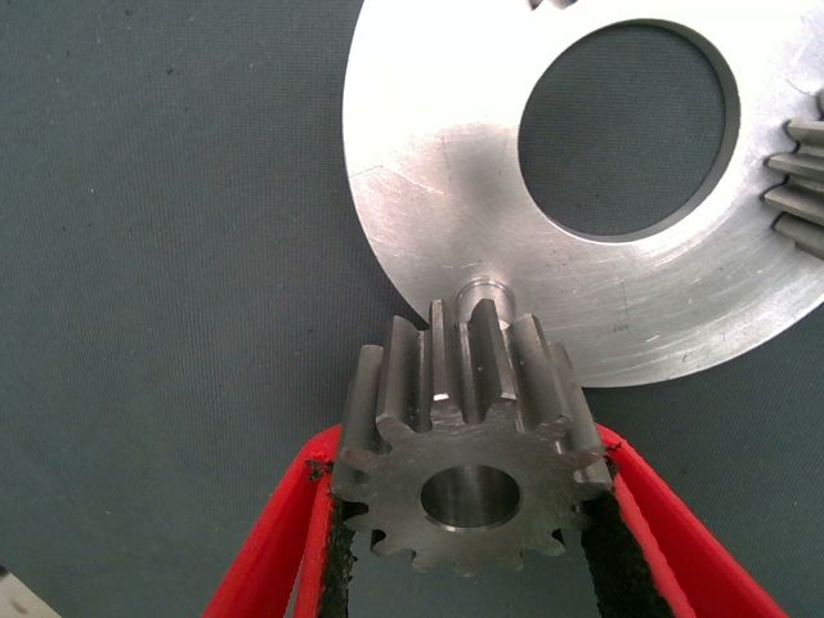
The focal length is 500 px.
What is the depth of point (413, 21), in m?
0.110
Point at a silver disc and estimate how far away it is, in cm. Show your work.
Position in the image: (671, 299)
Edges: (353, 193), (761, 193)
Size in pixels = 761 - 353 = 408 px
Real size ~ 9.9 cm
Depth = focal length * real size / size in pixels = 500 * 9.9 / 408 = 12.1 cm
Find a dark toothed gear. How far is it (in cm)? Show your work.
Position in the image: (470, 457)
Edges: (334, 489), (583, 394)
Size in pixels = sqrt((583 - 334)**2 + (489 - 394)**2) = 267 px
Real size ~ 4.1 cm
Depth = focal length * real size / size in pixels = 500 * 4.1 / 267 = 7.7 cm
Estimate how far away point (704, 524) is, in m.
0.171
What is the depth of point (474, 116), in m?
0.117
